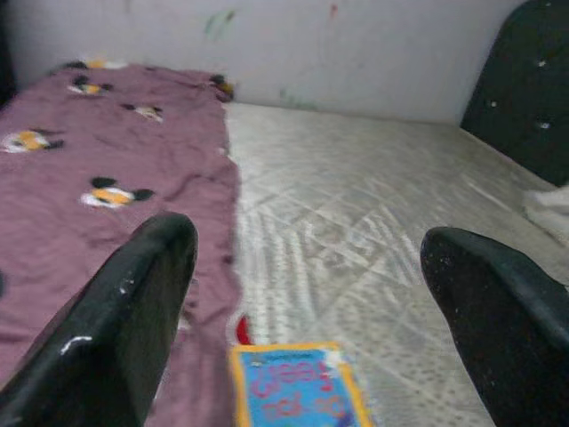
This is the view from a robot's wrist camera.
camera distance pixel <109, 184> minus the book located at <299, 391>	32.2 cm
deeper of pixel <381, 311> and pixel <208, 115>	pixel <208, 115>
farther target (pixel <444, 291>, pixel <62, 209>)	pixel <62, 209>
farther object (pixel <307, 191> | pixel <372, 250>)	pixel <307, 191>
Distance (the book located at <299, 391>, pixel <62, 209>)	54.3 cm
